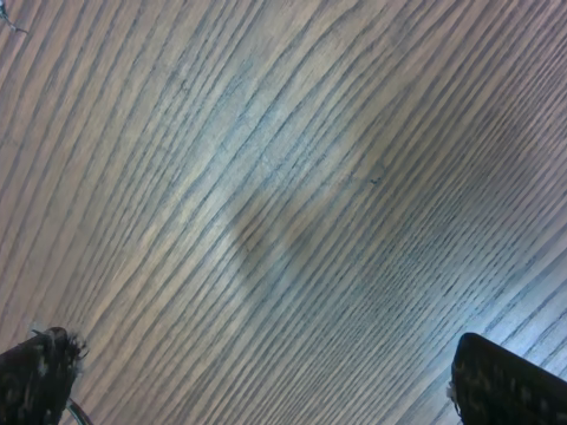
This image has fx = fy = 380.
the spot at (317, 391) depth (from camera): 20.9 centimetres
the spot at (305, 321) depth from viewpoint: 20.3 centimetres
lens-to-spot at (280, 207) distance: 19.6 centimetres
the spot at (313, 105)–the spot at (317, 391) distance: 15.1 centimetres
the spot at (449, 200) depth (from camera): 18.5 centimetres
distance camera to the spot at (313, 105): 18.6 centimetres
